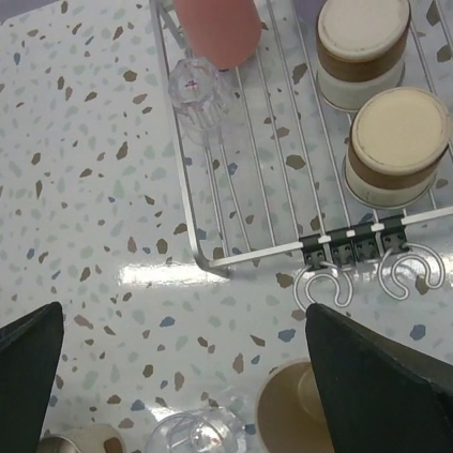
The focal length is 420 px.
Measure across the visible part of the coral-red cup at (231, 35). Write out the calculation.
Real size: about 7.9 cm
Edges: (184, 35), (260, 35)
Apparent size = 260 - 184 = 76 px
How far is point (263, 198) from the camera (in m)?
0.457
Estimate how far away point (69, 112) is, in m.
0.578
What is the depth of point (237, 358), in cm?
45.0
